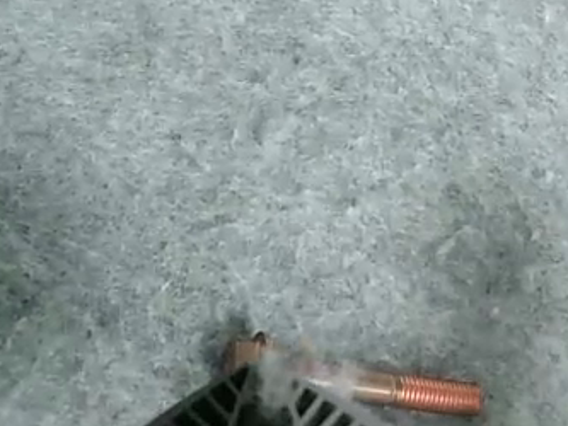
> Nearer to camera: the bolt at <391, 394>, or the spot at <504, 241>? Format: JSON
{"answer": "bolt at <391, 394>"}
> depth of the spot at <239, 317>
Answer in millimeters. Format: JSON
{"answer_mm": 208}
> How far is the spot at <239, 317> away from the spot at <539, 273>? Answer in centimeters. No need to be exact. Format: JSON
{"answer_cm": 10}
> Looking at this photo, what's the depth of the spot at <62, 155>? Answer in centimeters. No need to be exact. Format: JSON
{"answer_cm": 22}
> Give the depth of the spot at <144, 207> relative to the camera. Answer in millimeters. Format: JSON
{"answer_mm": 215}
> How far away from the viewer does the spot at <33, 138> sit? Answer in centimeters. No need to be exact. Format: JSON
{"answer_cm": 22}
